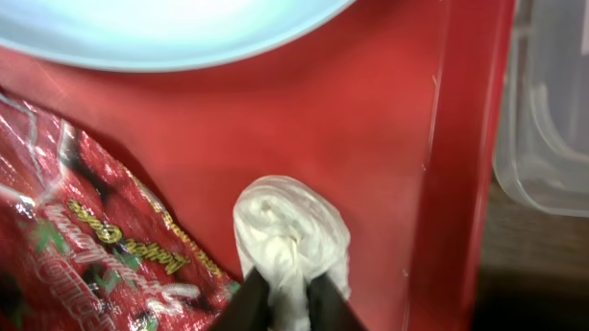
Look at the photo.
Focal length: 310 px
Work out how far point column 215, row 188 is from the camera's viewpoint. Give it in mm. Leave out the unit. 107
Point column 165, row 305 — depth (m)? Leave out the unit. 0.10
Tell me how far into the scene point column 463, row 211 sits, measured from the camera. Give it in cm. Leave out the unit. 11
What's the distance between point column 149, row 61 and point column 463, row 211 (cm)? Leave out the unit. 11
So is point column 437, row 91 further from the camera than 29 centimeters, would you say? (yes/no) No.
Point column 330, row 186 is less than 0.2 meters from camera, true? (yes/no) Yes.
